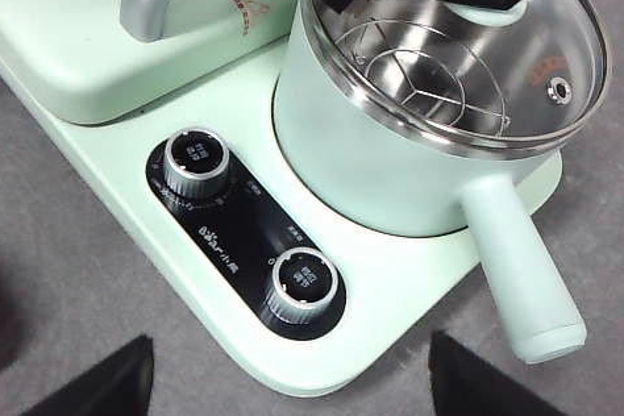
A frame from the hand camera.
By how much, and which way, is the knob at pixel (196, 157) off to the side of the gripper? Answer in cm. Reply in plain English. Roughly 4.9 centimetres to the left for the knob at pixel (196, 157).
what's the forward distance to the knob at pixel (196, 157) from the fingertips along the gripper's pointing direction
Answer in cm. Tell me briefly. Around 19.0 centimetres forward.
